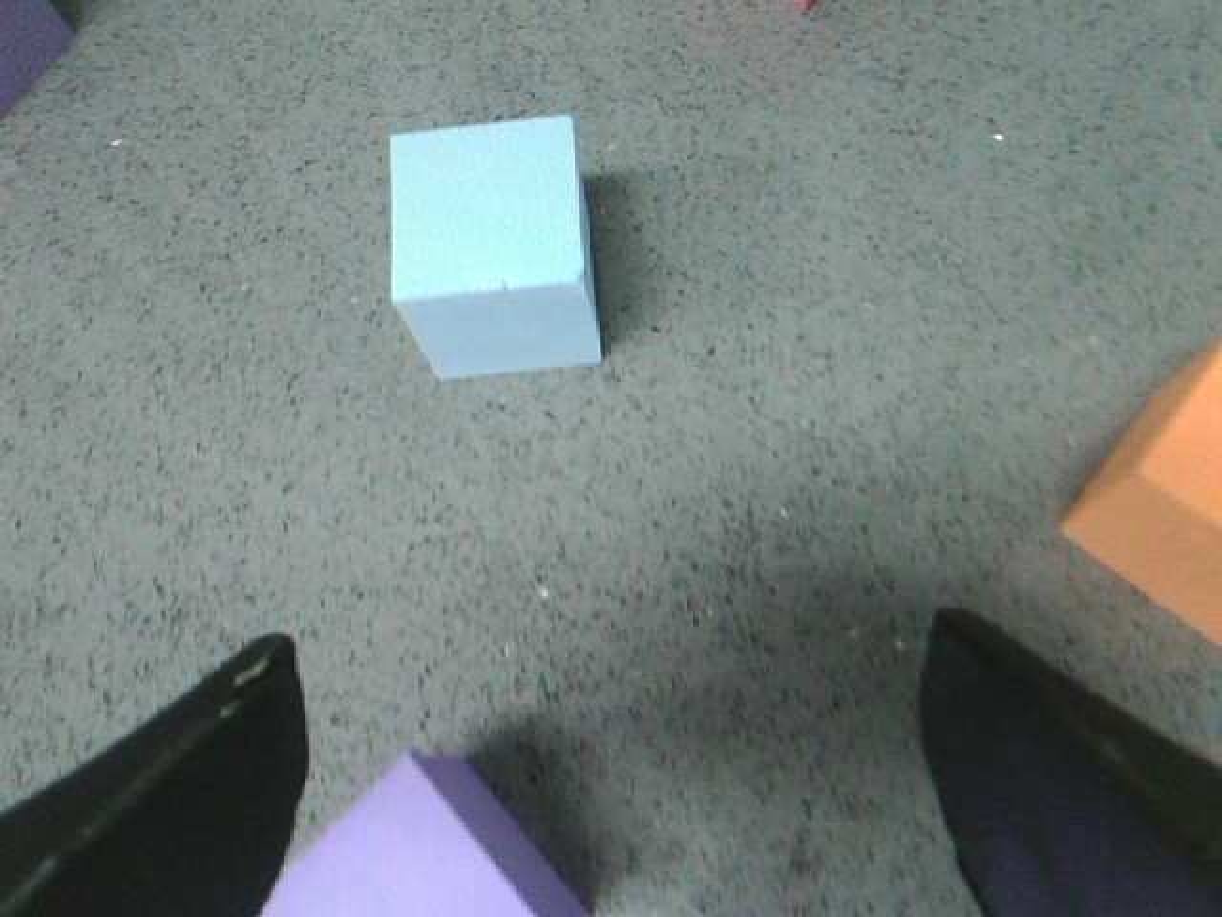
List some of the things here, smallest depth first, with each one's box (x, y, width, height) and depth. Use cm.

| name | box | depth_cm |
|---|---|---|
| purple cube | [263, 755, 325, 162] | 23.0 |
| orange block | [1062, 340, 160, 304] | 25.5 |
| light blue cube | [390, 117, 211, 261] | 28.6 |

